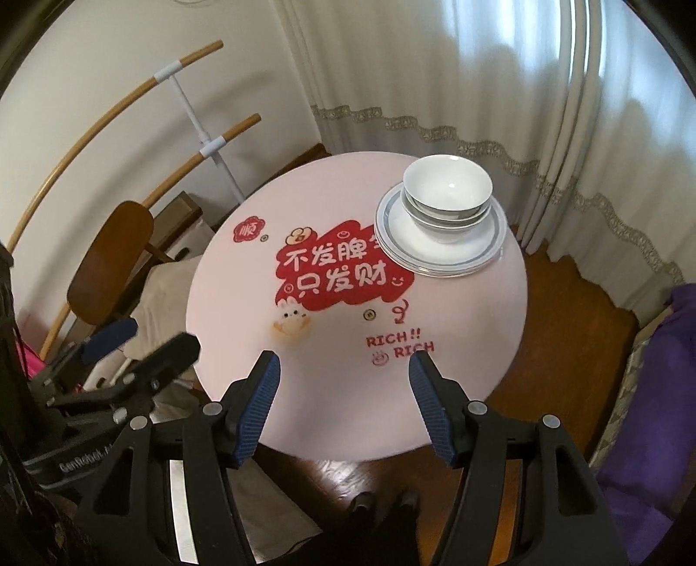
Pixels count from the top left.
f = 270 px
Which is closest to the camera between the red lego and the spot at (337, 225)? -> I can't spot any red lego.
